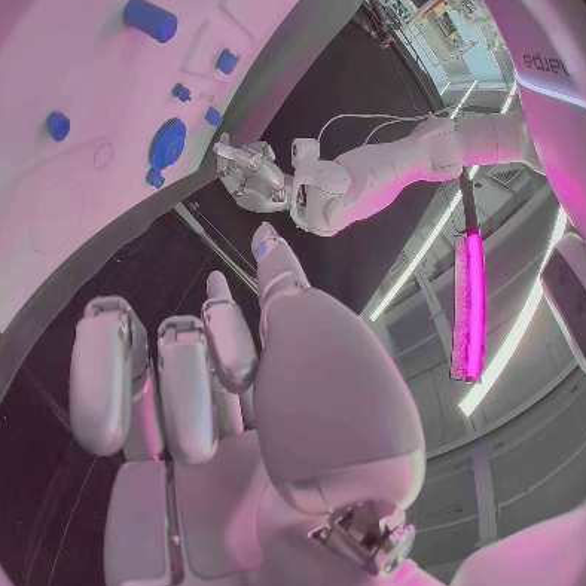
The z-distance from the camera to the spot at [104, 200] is 15.9 cm.
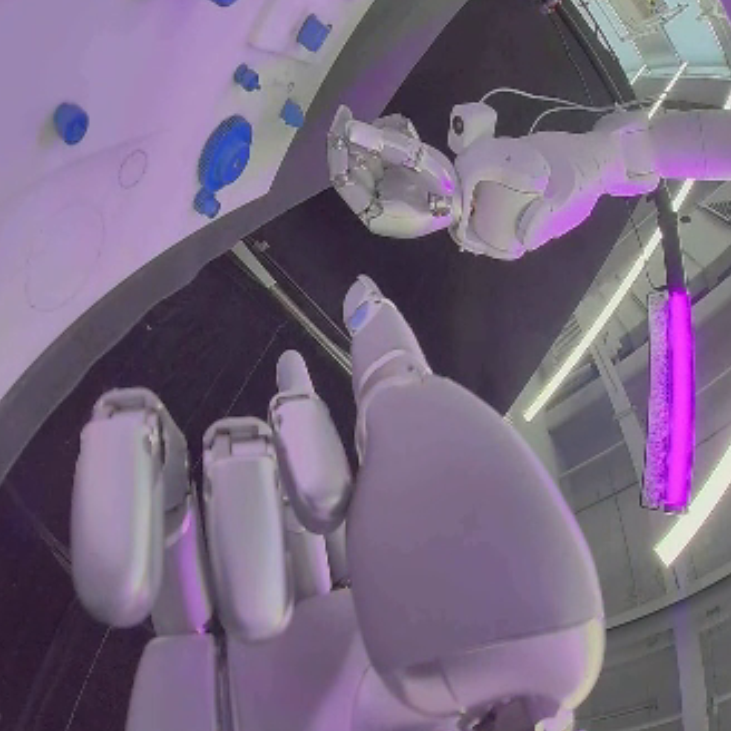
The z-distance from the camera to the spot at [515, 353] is 133.3 cm.
